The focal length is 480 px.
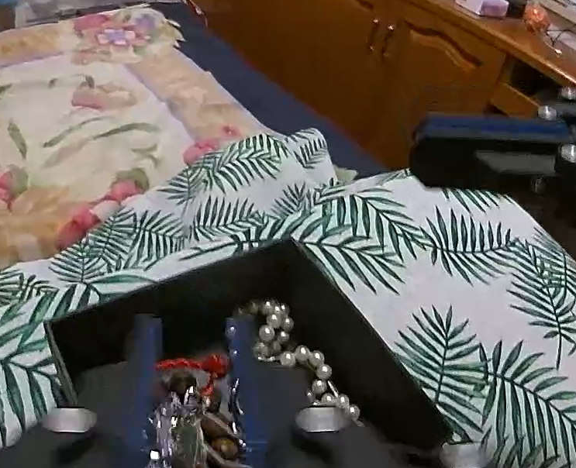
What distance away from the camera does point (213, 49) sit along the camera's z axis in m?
1.199

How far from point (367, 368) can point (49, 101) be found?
91.0cm

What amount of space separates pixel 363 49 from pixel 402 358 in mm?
1352

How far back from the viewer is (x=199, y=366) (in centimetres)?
21.2

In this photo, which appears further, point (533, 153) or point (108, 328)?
point (108, 328)

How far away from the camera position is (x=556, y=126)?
0.132 m

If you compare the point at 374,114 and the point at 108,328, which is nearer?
the point at 108,328

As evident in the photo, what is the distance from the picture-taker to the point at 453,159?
0.134m

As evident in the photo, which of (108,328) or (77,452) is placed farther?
(108,328)

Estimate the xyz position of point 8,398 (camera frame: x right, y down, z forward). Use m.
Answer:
(-0.133, 0.084, 0.196)

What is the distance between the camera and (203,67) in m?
1.118

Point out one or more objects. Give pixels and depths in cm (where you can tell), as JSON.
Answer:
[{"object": "black jewelry box", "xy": [341, 332], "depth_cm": 22.9}, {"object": "silver pendant", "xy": [187, 427], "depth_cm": 17.9}, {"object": "palm-leaf cloth", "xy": [491, 303], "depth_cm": 32.6}, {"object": "red cord", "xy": [215, 364]}]

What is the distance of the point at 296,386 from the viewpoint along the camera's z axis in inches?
3.75

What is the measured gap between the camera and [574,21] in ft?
4.021

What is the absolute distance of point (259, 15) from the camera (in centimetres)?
173.4

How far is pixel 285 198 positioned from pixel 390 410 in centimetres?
47.5

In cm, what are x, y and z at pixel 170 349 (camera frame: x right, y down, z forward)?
(-5.7, 5.8, 22.6)

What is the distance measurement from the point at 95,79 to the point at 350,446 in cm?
107.3
